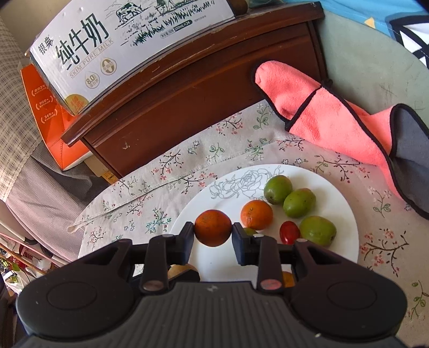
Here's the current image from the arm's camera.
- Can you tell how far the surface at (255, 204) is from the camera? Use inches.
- Roughly 7.7in from the viewpoint.
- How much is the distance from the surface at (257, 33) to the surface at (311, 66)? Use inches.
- It's about 4.7in.
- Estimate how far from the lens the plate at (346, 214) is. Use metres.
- I'd say 0.160m.
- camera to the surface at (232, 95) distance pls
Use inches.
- 11.7in, roughly.
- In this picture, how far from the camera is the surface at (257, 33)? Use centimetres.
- It's roughly 21.7cm from the lens.
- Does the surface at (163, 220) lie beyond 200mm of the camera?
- Yes
